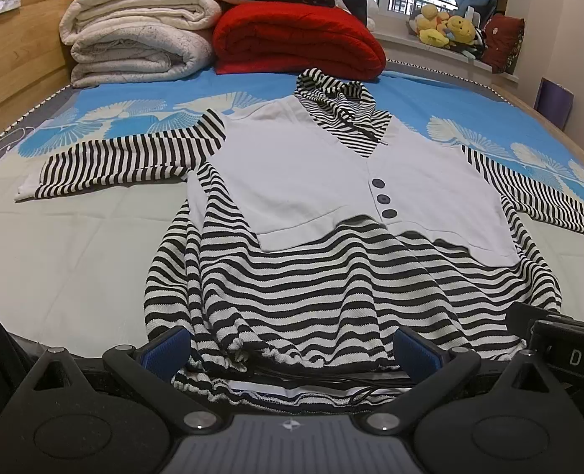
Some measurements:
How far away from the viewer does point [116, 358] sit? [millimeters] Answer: 81
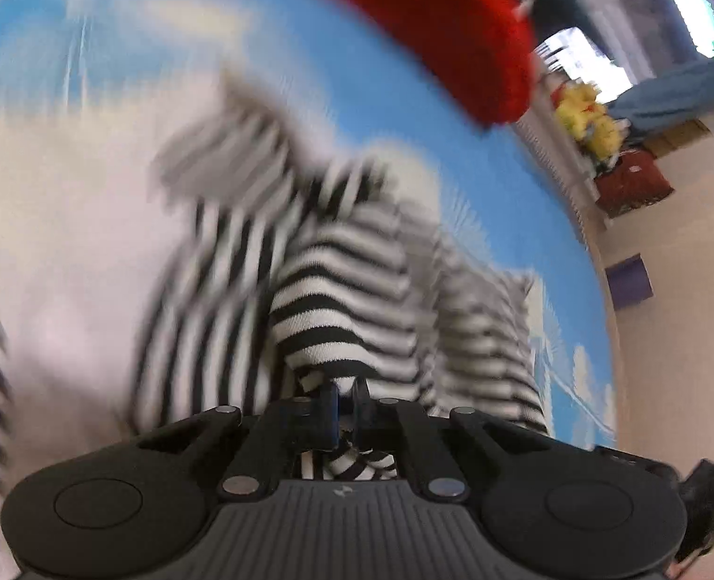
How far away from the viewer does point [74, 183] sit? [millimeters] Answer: 127
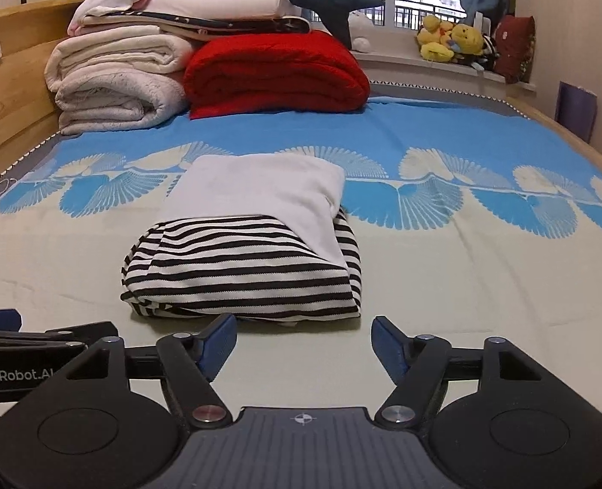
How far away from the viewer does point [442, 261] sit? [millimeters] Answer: 408
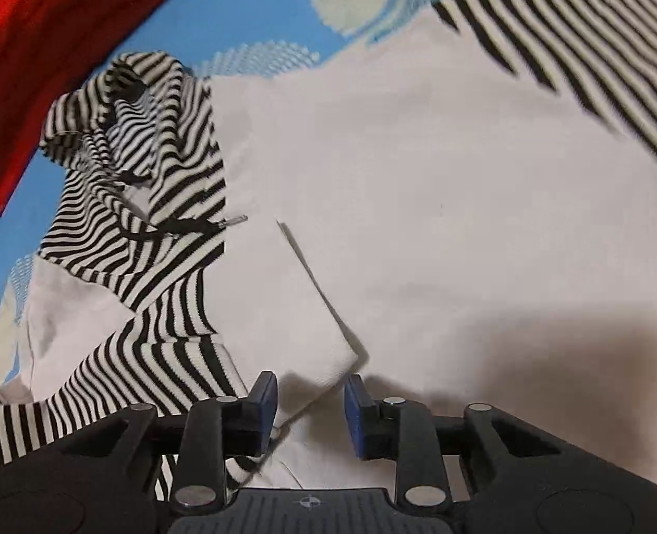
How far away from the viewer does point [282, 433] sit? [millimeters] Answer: 180
